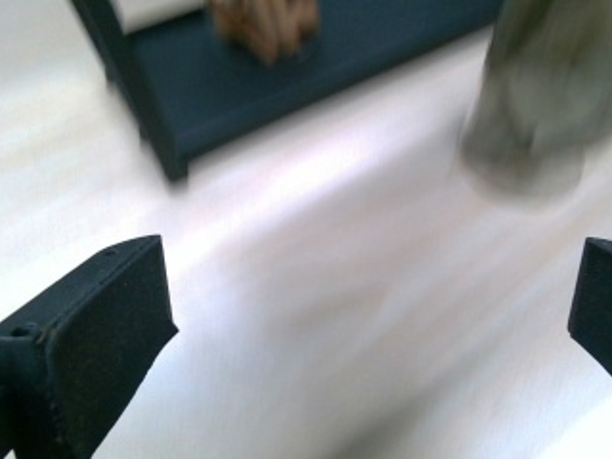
The range from the camera to the spot at pixel column 408, row 73 is 24.5 cm.
The camera sees the spot at pixel column 196, row 241 at a depth of 19.3 cm.
From the camera's viewpoint, the closer of the spot at pixel column 280, row 90 and the spot at pixel column 65, row 314 is the spot at pixel column 65, row 314.
The depth of the spot at pixel column 144, row 406 is 15.7 cm.
In camera coordinates, the spot at pixel column 561, row 186 has a depth of 19.7 cm.
The scene depth at the spot at pixel column 343, row 314 is 17.0 cm.
